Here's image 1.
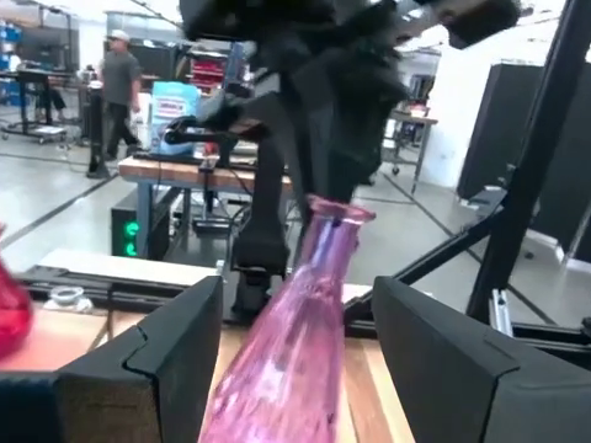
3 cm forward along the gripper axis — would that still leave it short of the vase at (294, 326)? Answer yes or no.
yes
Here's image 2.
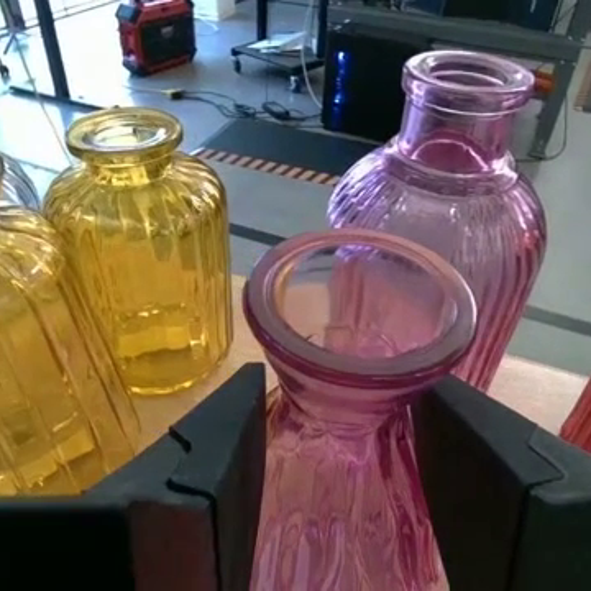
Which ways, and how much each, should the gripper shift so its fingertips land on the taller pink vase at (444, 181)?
right by 2.6 cm, up by 3.7 cm, forward by 3.5 cm
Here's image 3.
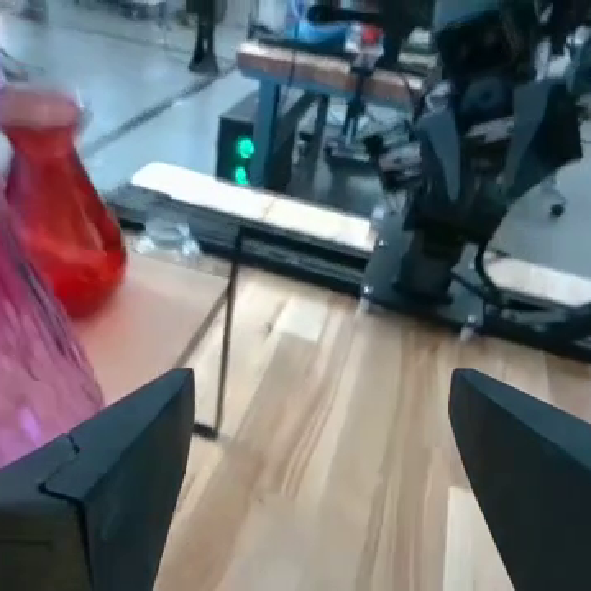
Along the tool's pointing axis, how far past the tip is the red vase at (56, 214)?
around 14.6 cm
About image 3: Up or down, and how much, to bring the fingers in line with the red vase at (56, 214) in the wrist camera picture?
up by 0.9 cm
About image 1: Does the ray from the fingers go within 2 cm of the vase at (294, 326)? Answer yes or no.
no
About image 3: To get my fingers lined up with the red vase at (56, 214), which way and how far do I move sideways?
left by 11.4 cm
